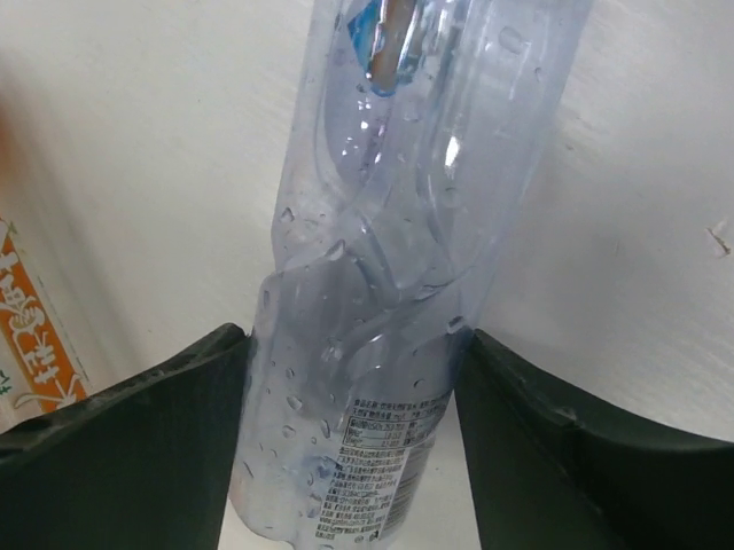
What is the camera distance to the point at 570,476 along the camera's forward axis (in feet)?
0.223

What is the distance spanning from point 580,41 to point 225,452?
0.446ft

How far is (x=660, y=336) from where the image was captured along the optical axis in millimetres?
140

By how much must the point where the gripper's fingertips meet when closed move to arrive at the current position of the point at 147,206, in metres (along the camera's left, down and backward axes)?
(0.071, -0.041, -0.019)

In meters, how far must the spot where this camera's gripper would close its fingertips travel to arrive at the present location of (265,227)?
0.044

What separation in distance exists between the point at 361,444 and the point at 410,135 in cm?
7.3

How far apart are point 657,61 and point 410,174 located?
0.071 m

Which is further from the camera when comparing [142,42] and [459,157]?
[142,42]

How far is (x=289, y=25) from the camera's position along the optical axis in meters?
0.141

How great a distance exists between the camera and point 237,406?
0.130 metres

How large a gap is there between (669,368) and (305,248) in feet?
0.359

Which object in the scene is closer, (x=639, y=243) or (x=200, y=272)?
(x=639, y=243)

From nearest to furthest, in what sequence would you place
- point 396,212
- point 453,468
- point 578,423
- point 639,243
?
1. point 578,423
2. point 396,212
3. point 639,243
4. point 453,468

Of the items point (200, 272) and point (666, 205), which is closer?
point (666, 205)

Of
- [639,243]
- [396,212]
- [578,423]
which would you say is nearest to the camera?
[578,423]

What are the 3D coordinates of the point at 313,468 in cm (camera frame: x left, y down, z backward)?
(1.3, 4.7, -12.1)

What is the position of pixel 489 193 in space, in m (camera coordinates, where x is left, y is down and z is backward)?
(-0.032, -0.021, -0.130)

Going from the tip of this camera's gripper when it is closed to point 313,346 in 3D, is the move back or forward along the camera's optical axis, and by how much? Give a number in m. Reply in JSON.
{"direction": "back", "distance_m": 0.032}

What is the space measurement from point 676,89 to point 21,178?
0.694ft

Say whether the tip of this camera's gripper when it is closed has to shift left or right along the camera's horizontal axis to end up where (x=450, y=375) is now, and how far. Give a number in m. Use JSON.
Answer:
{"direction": "right", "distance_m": 0.027}

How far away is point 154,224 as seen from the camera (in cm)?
17.0

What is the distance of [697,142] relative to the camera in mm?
125

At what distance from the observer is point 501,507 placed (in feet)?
0.326

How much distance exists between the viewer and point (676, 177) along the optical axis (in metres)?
0.129

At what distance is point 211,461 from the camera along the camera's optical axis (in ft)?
0.359

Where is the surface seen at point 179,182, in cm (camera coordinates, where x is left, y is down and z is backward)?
(6.2, -3.1, -16.3)

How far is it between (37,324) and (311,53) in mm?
127
